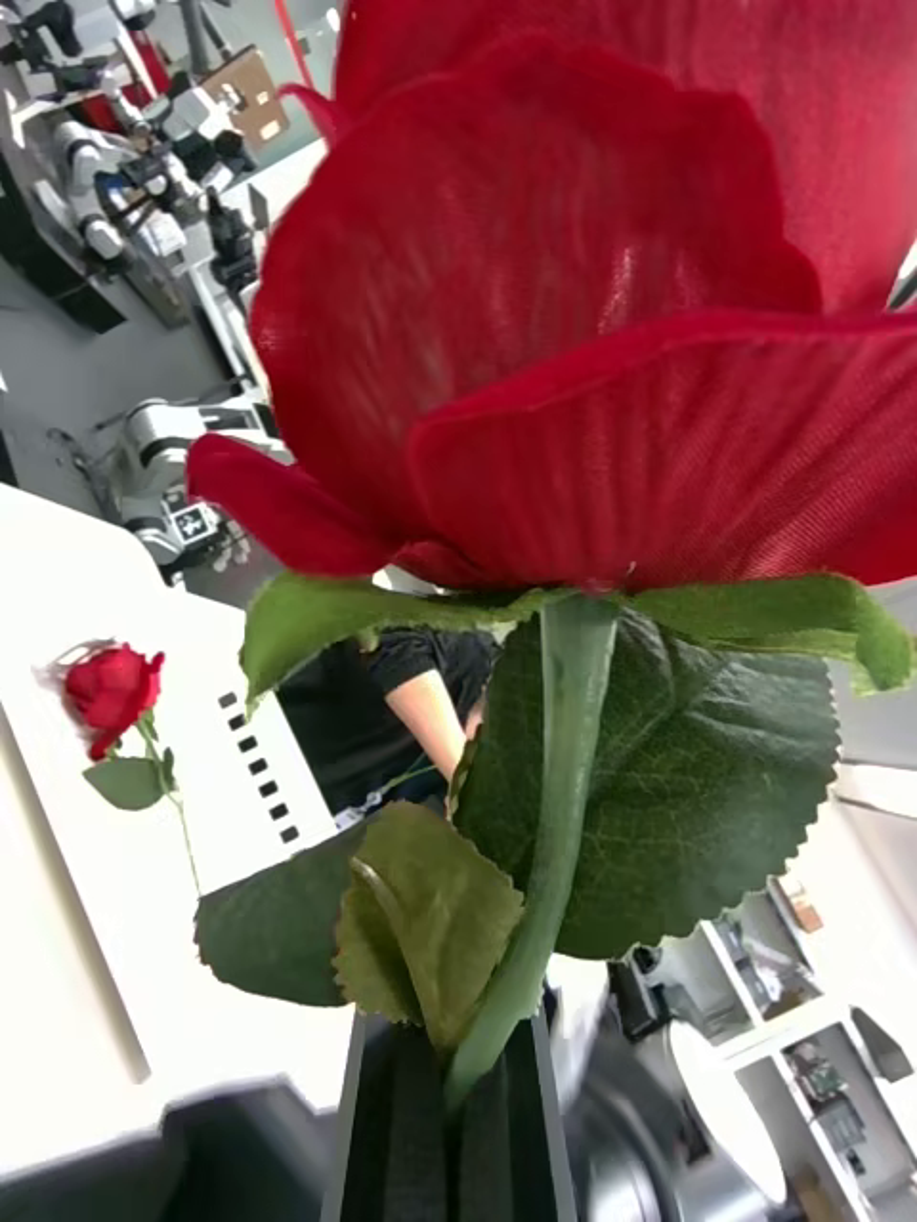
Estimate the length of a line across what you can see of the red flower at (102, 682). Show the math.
Actual span ≈ 6.7 cm
Edge pixels: (80, 661), (139, 718)
Span in the image = √((139 − 80)² + (718 − 661)²) = 82 px
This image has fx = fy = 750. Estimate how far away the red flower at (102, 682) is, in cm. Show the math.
Distance = focal length × actual span ÷ span in the image = 750 × 6.7 ÷ 82 = 61.3 cm
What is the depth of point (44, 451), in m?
2.19
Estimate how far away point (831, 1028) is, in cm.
480.5
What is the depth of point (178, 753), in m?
0.75
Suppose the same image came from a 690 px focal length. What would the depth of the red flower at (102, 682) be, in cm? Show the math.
Distance = focal length × actual span ÷ span in the image = 690 × 6.7 ÷ 82 = 56.4 cm
